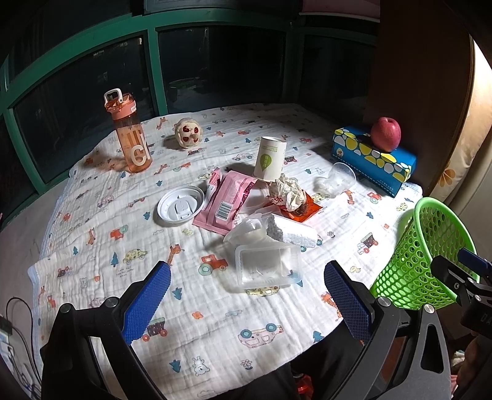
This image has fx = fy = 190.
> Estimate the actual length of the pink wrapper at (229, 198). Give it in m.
Probably 0.121 m.
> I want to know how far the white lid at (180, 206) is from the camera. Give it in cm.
Roughly 35.6 cm.
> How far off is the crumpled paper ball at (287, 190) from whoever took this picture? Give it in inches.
Looks like 12.2 in.
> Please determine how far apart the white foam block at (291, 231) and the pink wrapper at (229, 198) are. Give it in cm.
Somewhere around 14.4 cm.
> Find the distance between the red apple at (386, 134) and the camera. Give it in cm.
It's about 32.1 cm away.
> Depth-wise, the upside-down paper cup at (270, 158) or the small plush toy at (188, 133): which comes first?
The nearer one is the upside-down paper cup.
